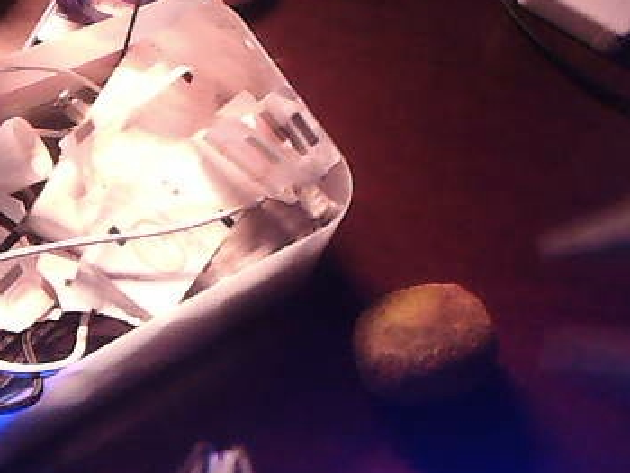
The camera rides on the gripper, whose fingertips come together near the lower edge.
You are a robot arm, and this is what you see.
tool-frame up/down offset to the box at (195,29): Down: 7 cm
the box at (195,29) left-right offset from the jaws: Left: 5 cm
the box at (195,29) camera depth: 41 cm
